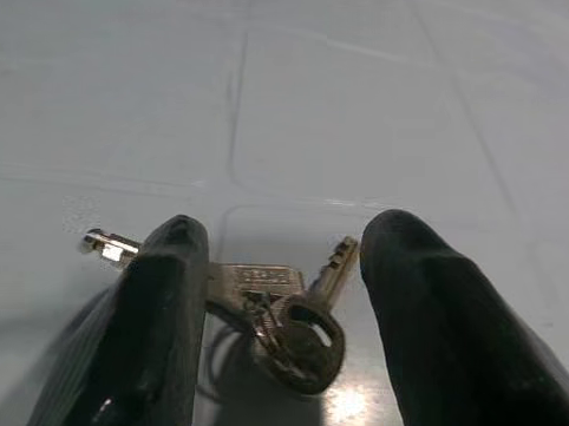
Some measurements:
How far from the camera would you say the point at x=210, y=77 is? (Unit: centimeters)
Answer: 17.8 cm
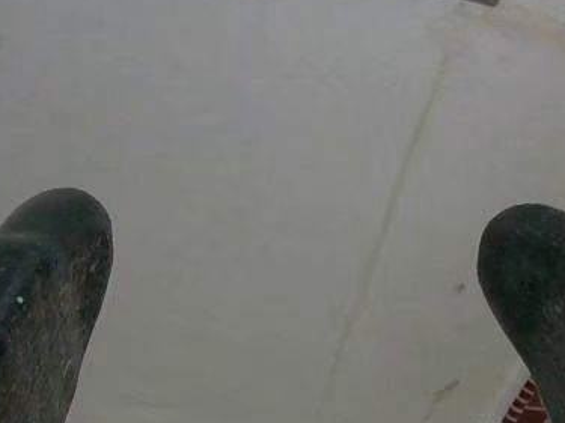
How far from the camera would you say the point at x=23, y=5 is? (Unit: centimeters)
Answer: 58.3 cm
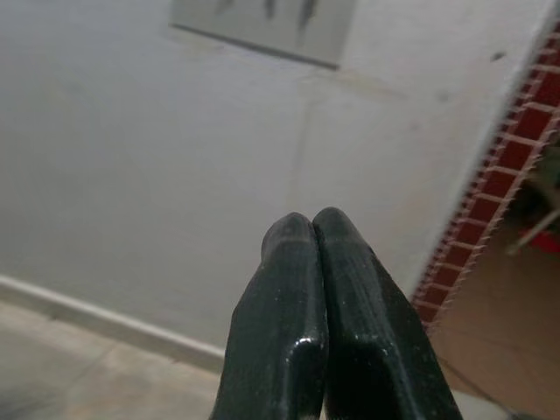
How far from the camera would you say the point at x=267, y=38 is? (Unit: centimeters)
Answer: 57.3 cm
